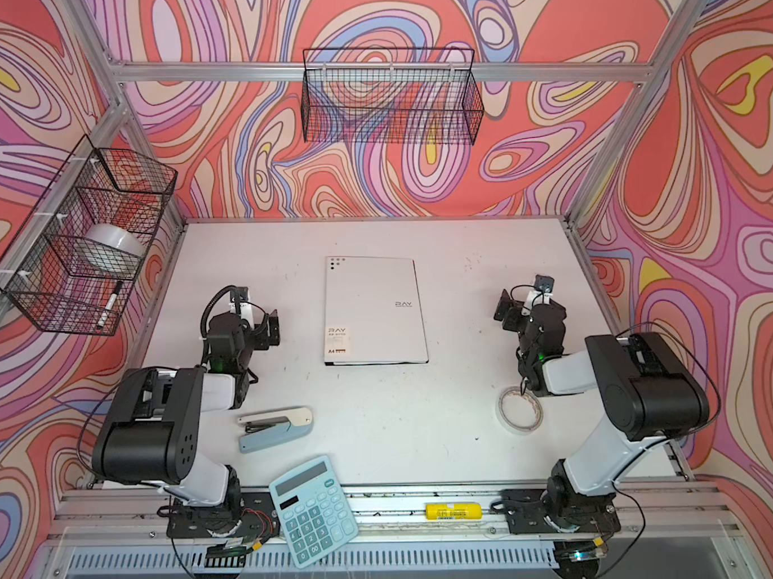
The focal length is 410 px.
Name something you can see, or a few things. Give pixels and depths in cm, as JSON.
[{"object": "teal calculator", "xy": [315, 516], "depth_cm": 72.6}]
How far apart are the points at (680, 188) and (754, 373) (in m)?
0.375
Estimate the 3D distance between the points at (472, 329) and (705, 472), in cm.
50.9
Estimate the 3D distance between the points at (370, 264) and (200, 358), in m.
0.514
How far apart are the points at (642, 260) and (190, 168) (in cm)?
116.9
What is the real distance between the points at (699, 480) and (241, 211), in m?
1.270
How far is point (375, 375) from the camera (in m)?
0.921
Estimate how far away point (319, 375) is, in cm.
92.3
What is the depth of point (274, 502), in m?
0.731
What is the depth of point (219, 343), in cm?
71.9
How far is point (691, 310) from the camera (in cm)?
82.6
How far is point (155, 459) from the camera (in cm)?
44.2
